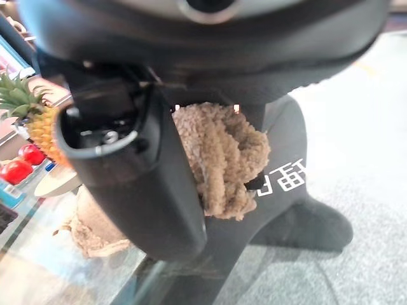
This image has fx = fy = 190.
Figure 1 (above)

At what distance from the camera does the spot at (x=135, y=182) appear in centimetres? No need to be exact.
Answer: 6 cm
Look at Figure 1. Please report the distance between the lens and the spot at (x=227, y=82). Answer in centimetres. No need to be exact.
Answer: 6 cm
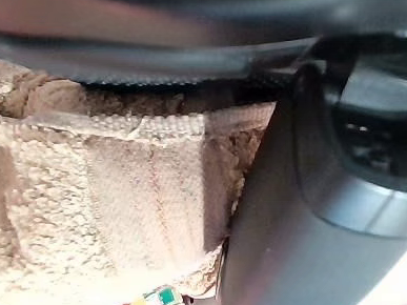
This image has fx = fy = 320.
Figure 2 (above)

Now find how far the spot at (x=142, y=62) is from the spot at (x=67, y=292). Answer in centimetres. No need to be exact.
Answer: 5 cm
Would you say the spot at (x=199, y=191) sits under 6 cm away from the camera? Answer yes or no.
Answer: no
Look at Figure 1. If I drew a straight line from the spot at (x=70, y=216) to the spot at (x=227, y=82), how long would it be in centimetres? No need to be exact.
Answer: 17 cm
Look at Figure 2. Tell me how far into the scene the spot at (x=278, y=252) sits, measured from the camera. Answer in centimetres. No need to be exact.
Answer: 7 cm
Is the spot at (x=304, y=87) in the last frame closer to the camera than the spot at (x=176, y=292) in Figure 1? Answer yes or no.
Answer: yes
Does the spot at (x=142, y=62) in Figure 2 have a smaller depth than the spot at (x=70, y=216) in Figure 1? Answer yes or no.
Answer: yes
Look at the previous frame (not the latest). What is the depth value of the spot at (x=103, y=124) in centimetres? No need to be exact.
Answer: 6 cm
